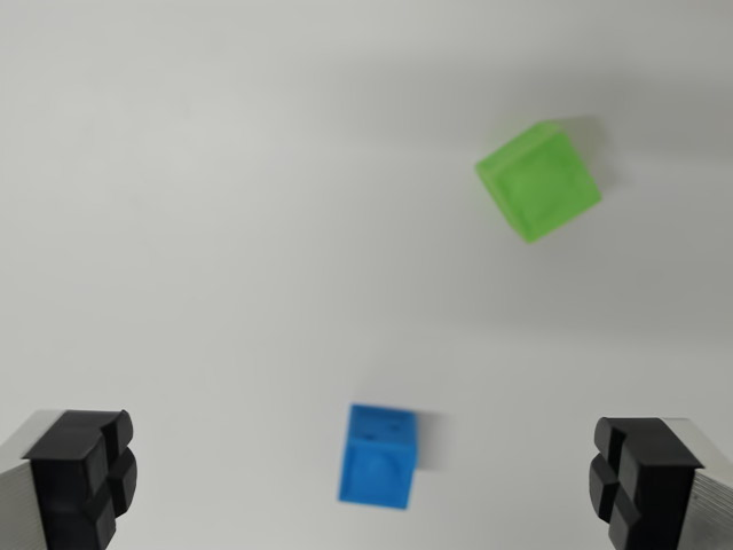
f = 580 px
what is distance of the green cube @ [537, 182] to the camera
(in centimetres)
~37.4 cm
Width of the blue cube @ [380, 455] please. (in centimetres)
~5.6 cm
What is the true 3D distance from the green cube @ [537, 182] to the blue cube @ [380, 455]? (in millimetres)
~228 mm
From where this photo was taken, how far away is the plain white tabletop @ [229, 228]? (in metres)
~0.436 m
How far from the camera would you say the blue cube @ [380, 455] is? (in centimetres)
~43.6 cm
